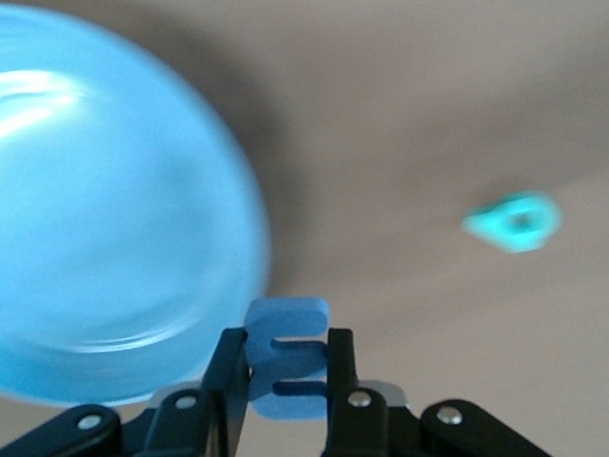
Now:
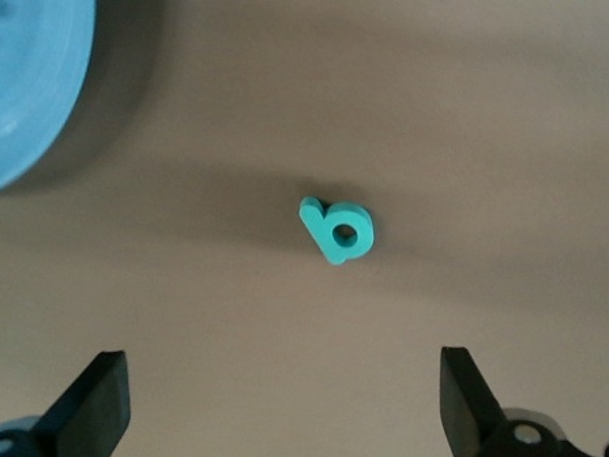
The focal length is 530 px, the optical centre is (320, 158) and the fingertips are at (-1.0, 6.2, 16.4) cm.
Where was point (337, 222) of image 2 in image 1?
[509, 216]
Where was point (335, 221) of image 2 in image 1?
[507, 217]
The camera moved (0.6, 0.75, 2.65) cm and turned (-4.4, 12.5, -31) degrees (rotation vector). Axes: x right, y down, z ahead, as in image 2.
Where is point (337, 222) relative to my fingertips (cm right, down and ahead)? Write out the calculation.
Same point in image 1: (509, 216)
Lens distortion: small, but the shift is too small to rely on once the turn is undone
Depth by eye ≈ 22.0 cm
Right of the camera = (x - centre x) * depth / focal length = (337 - 320) * 22.0 / 530 = 0.7 cm
Down from the camera = (y - centre y) * depth / focal length = (222 - 158) * 22.0 / 530 = 2.7 cm
From the fingertips = (right, down, depth) - fingertips = (0.7, 2.7, 22.0) - (-1.0, 6.2, 16.4) = (1.7, -3.5, 5.6) cm
Would closing now pinch that exact spot? no
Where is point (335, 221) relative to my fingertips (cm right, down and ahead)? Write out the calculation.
Same point in image 1: (507, 217)
Lens distortion: small
Corrected for the turn = (507, 217) rotated by (4.4, -12.5, 31) degrees = (346, 230)
Parallax in x = 346 - 335 = 11 px
Pixels from centre = 346 - 320 = 26 px
Depth = (focal length * move right - pixels from centre * move ahead) / parallax = (530 * 0.6 - 26 * 2.65) / 11 = (318 - 68.9) / 11 = 249.1 / 11 = 22.6 cm
Right of the camera = (x - centre x) * depth / focal length = (335 - 320) * 22.6 / 530 = 0.6 cm
Down from the camera = (y - centre y) * depth / focal length = (221 - 158) * 22.6 / 530 = 2.7 cm
From the fingertips = (right, down, depth) - fingertips = (0.6, 2.7, 22.6) - (-1.0, 6.2, 16.4) = (1.6, -3.5, 6.2) cm
Would closing now pinch that exact spot? no
